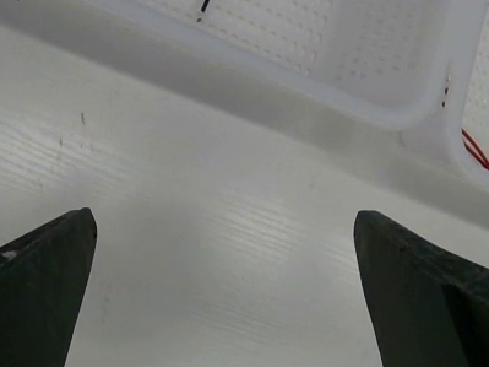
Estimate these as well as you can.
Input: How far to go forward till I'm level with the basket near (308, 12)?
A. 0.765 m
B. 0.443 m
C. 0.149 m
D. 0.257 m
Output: D. 0.257 m
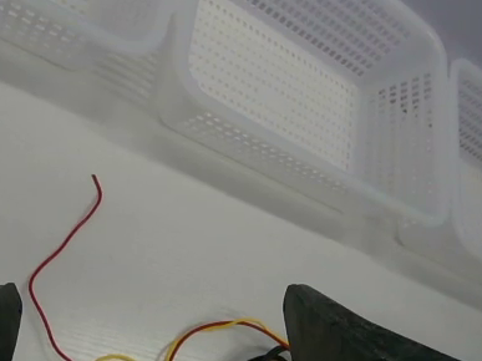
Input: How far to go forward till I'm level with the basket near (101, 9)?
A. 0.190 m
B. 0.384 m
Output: B. 0.384 m
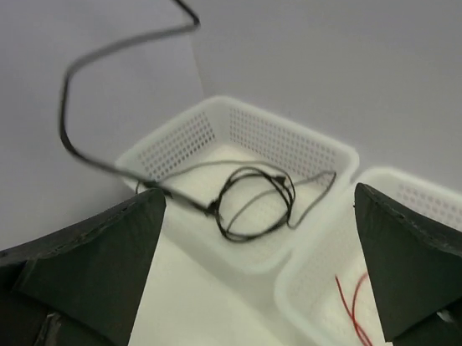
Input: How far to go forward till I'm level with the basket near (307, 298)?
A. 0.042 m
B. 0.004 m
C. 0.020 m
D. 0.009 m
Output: A. 0.042 m
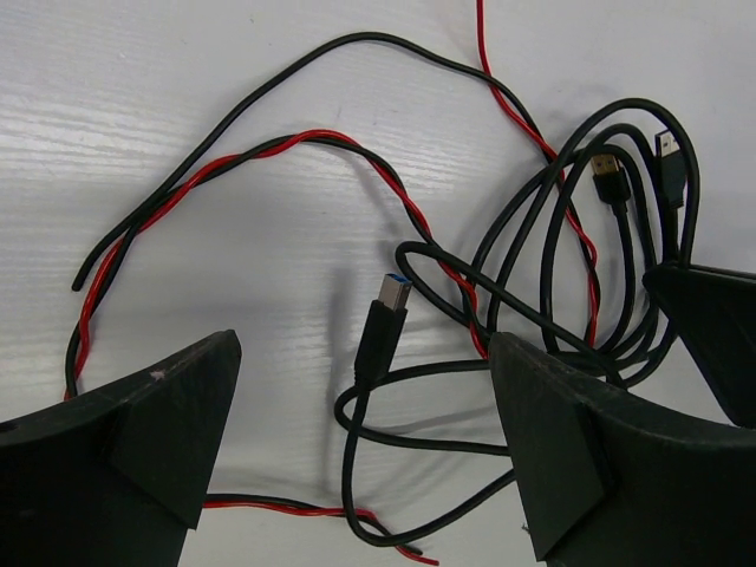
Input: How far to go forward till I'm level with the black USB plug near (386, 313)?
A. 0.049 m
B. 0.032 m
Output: B. 0.032 m
